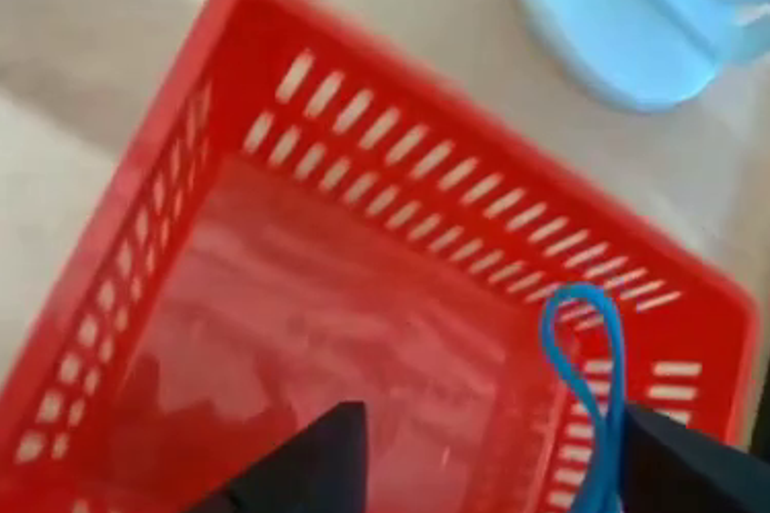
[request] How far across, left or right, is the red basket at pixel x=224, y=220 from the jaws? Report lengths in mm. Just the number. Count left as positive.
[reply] 64
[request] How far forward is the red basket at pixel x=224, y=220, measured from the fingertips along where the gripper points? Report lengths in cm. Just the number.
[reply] 6.9
